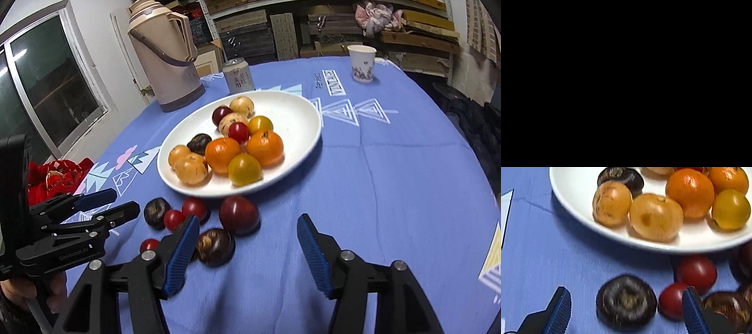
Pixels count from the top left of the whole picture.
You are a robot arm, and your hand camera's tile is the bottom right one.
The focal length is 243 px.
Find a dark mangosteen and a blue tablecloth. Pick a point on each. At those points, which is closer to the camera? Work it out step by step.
Dark mangosteen: at (626, 308), depth ≈ 16.3 cm
Blue tablecloth: at (555, 230), depth ≈ 23.4 cm
Compare the depths: 16.3 < 23.4
Answer: dark mangosteen
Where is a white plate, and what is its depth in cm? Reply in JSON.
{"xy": [571, 167], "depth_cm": 27.1}
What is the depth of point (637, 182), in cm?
24.0
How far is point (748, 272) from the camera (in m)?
0.182
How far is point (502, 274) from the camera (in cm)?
20.1
